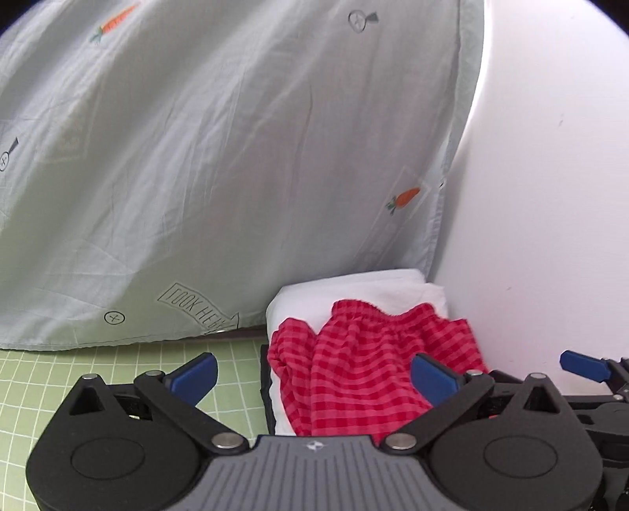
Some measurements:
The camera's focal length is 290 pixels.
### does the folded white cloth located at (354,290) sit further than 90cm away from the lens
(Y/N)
N

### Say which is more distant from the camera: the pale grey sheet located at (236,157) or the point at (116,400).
pale grey sheet located at (236,157)

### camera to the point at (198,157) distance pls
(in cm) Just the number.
27.0

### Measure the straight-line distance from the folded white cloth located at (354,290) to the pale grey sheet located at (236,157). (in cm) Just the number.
21.3

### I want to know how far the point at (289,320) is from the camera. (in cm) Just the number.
30.6

